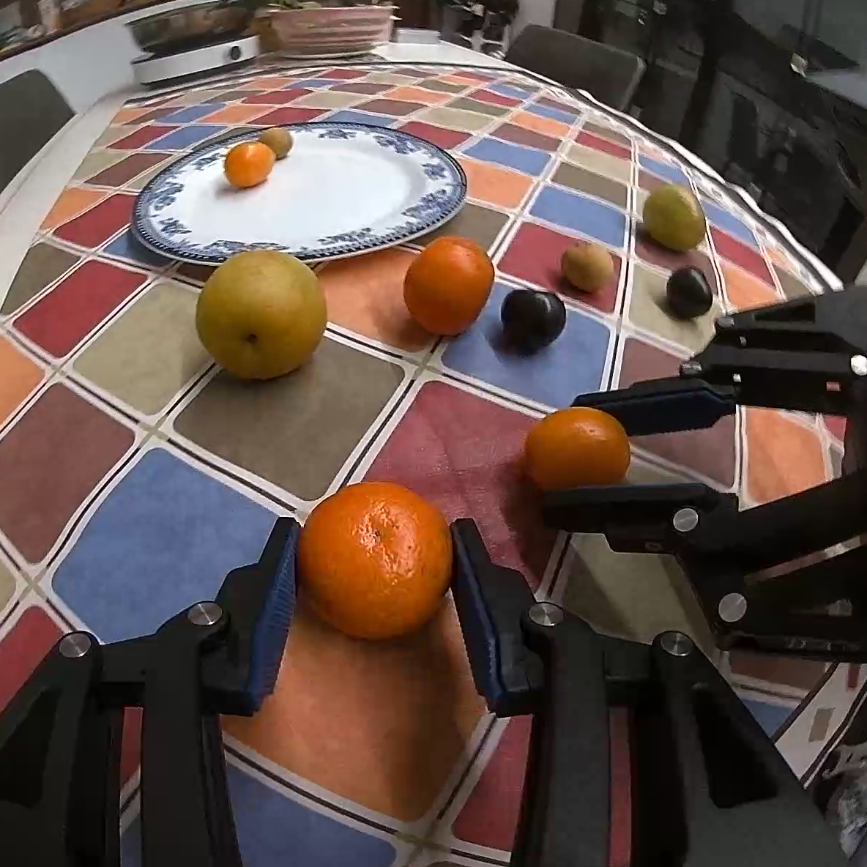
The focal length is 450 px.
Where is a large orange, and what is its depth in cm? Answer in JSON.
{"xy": [376, 559], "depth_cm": 9.7}
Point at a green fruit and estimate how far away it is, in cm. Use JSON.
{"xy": [673, 216], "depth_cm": 22.7}
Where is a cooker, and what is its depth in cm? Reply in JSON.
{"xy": [195, 53], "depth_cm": 52.4}
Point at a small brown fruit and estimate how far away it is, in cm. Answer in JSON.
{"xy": [276, 140], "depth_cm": 28.6}
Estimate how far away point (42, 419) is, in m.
0.159
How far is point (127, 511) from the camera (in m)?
0.138
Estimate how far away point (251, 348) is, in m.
0.147
